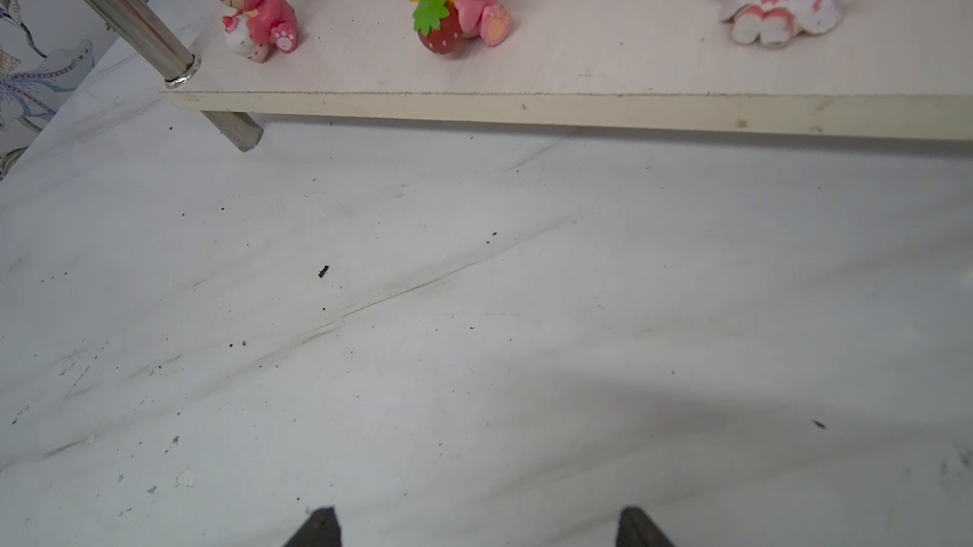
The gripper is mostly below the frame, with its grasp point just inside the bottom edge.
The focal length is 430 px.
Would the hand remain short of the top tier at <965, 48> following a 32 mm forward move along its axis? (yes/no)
Yes.
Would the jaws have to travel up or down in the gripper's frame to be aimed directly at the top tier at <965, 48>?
Up.
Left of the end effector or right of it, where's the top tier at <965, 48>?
right
